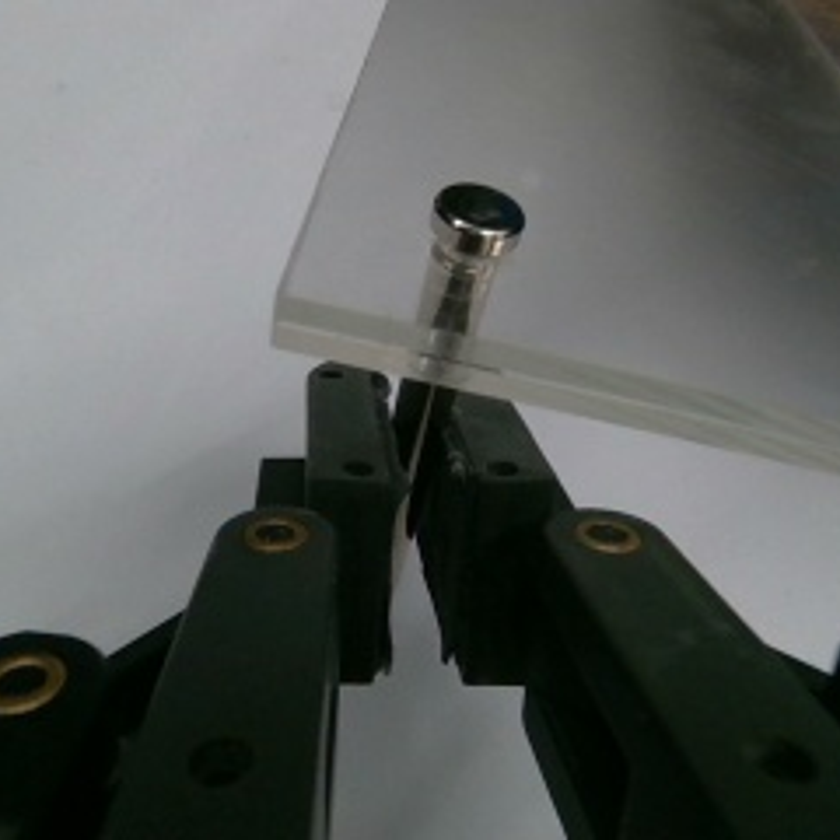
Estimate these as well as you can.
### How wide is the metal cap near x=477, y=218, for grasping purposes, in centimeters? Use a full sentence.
The metal cap near x=477, y=218 measures 1.0 centimeters across.

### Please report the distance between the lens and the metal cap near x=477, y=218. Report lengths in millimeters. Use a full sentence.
Along the camera's viewing axis, the metal cap near x=477, y=218 is 90 millimeters out.

